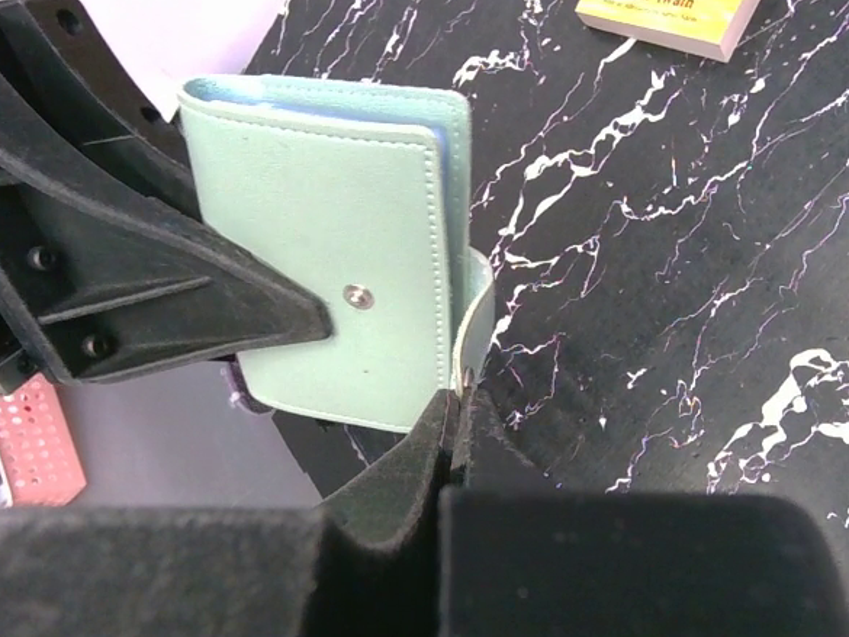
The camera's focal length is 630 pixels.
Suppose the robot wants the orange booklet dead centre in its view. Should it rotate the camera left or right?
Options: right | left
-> right
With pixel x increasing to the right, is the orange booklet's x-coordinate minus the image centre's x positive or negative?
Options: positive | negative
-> positive
